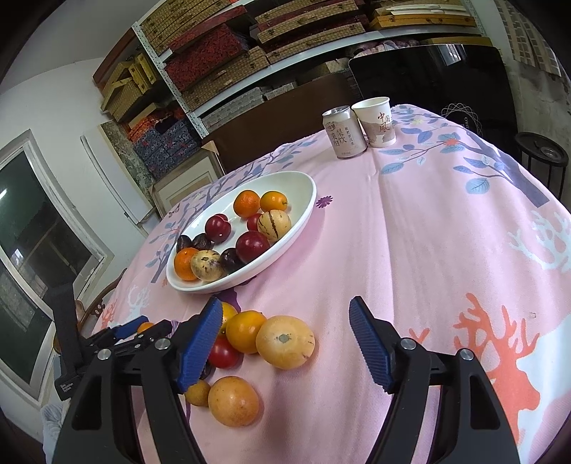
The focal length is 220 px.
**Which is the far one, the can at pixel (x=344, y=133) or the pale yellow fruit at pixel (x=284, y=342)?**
can

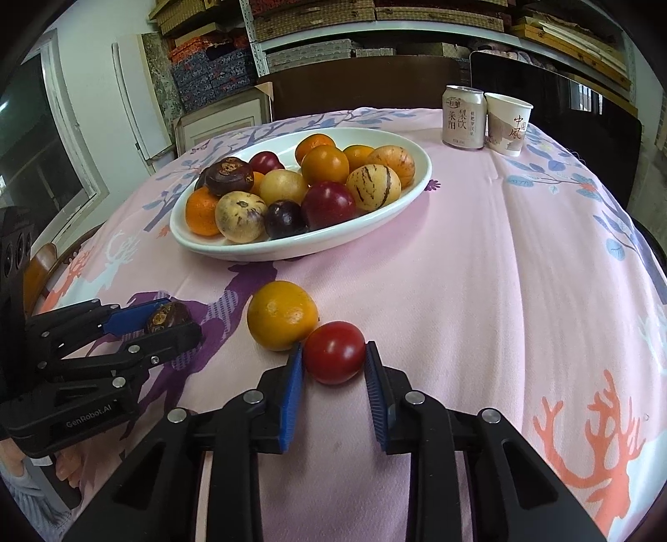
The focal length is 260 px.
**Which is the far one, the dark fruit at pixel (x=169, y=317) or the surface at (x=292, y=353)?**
dark fruit at pixel (x=169, y=317)

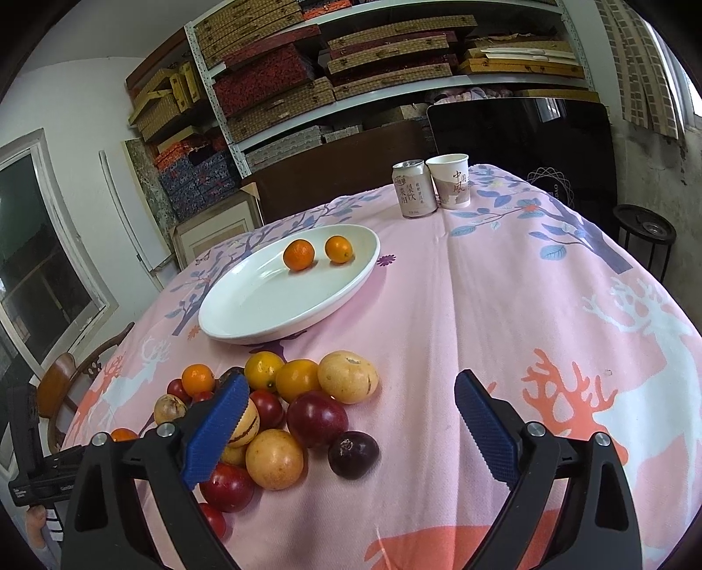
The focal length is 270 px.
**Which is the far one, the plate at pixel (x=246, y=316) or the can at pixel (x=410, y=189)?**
can

